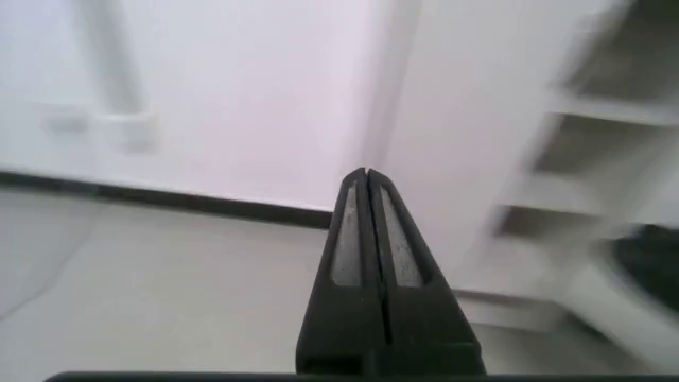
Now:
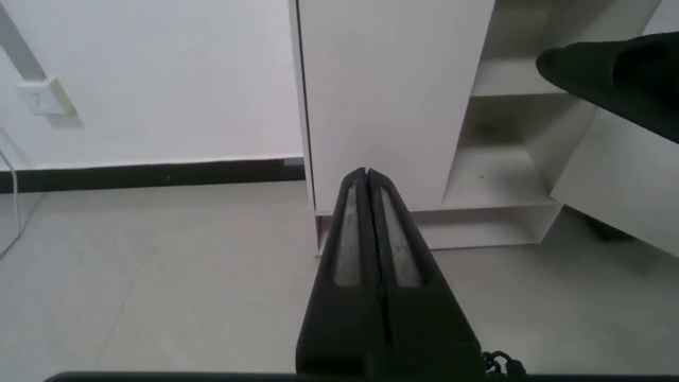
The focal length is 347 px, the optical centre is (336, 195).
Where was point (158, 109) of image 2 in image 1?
[227, 153]
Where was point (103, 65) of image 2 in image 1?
[192, 111]
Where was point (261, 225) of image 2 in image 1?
[295, 267]
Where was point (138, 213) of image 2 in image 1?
[189, 236]
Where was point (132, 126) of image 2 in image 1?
[200, 161]
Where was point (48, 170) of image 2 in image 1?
[118, 182]
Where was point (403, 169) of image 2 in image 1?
[434, 256]
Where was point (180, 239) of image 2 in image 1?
[224, 267]
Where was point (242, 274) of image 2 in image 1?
[275, 311]
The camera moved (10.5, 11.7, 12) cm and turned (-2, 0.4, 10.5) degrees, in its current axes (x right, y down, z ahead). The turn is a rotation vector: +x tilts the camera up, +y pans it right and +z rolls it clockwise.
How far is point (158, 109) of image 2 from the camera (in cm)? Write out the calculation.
Match in image 1: (227, 153)
Lens distortion: small
Corrected for the turn = (227, 153) rotated by (2, -0.4, -10.5) degrees = (217, 162)
Parallax in x = 217 - 158 = 59 px
Pixels from centre = 217 - 336 = -119 px
Depth = (focal length * move right - pixels from centre * move ahead) / parallax = (347 * 10.5 - (-119) * 12) / 59 = (3643.5 - (-1428)) / 59 = 5071.5 / 59 = 86.0 cm
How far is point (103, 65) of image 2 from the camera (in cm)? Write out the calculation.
Match in image 1: (192, 111)
Lens distortion: small
Corrected for the turn = (192, 111) rotated by (2, -0.4, -10.5) degrees = (174, 126)
Parallax in x = 174 - 103 = 71 px
Pixels from centre = 174 - 336 = -162 px
Depth = (focal length * move right - pixels from centre * move ahead) / parallax = (347 * 10.5 - (-162) * 12) / 71 = (3643.5 - (-1944)) / 71 = 5587.5 / 71 = 78.7 cm
